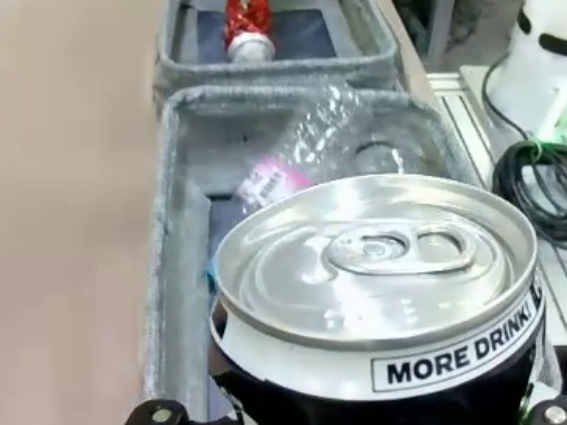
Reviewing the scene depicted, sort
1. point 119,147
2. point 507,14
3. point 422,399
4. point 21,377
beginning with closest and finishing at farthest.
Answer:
1. point 422,399
2. point 21,377
3. point 119,147
4. point 507,14

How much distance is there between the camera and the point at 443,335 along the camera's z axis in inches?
3.48

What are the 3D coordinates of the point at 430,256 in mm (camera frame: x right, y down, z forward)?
(28, 8, 106)

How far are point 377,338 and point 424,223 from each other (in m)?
0.035

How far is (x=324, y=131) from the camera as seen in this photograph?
0.452 m

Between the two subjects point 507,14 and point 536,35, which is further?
point 507,14

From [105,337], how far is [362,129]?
26.1 cm

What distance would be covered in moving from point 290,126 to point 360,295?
1.228 ft

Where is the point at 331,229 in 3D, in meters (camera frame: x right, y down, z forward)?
(0.010, 0.004, 0.118)

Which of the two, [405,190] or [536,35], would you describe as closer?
[405,190]

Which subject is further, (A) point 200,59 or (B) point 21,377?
(A) point 200,59

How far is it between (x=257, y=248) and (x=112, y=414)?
29.0 cm

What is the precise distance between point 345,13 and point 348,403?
648mm

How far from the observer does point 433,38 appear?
1.901 meters

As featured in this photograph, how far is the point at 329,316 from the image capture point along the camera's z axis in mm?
96

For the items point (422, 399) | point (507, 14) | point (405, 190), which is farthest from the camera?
point (507, 14)

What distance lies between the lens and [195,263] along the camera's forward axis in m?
0.414

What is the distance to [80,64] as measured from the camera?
0.628 meters

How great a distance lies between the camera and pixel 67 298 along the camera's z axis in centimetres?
41.4

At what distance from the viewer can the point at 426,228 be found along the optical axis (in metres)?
0.114

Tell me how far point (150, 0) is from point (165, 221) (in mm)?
512

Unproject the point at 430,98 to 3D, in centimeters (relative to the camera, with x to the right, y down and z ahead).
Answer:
(16.3, -12.6, 60.3)

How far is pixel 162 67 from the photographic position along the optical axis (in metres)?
0.486
